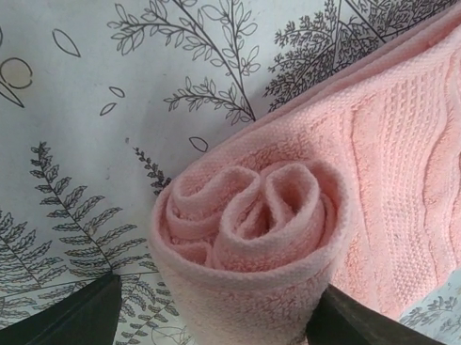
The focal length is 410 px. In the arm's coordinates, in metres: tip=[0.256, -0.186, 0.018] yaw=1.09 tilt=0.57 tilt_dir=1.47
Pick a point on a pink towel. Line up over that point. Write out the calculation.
Pink towel: at (340, 197)
Going straight down, the gripper lands at: (209, 282)
Error right in the image ≈ 0.032 m
Error up in the image ≈ 0.039 m
Image right, in the arm's axes = (cos(yaw), sin(yaw)) = (cos(1.09), sin(1.09)) = (0.462, 0.887)
Image up, in the arm's axes = (-sin(yaw), cos(yaw)) = (-0.887, 0.462)
Move = error right · image right + error up · image up = 0.032 · (0.462, 0.887) + 0.039 · (-0.887, 0.462) = (-0.020, 0.046) m
Target = tip + move = (0.256, -0.186) + (-0.020, 0.046) = (0.236, -0.140) m
Distance to move = √((-0.020)² + 0.046²) = 0.050 m
Lined up before the move (within 0.02 m)? 0.050 ≥ 0.02, so no
